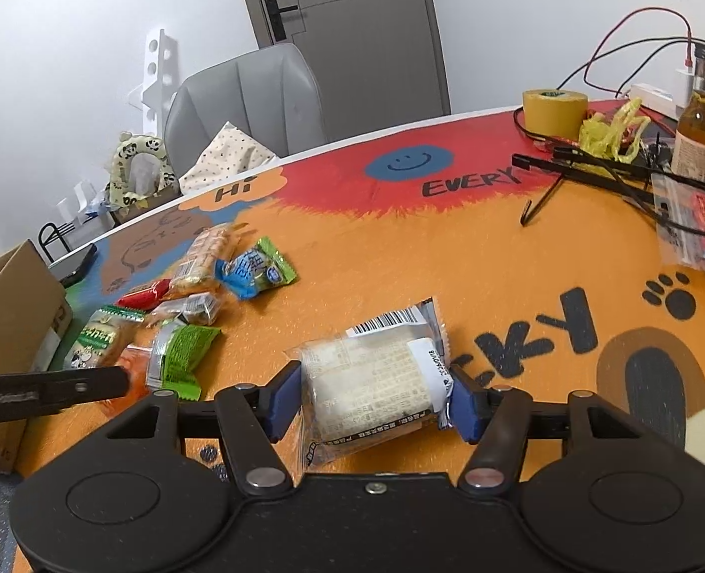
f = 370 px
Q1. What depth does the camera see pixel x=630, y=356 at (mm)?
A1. 149 millimeters

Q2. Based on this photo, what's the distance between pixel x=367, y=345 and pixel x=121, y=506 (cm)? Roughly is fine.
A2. 10 centimeters

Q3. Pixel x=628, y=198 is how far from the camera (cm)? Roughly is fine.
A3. 24 centimeters

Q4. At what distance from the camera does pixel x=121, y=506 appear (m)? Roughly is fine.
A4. 0.04 meters

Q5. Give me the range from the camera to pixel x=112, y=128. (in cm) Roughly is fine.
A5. 153 centimeters

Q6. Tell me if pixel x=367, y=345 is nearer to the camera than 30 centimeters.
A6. yes

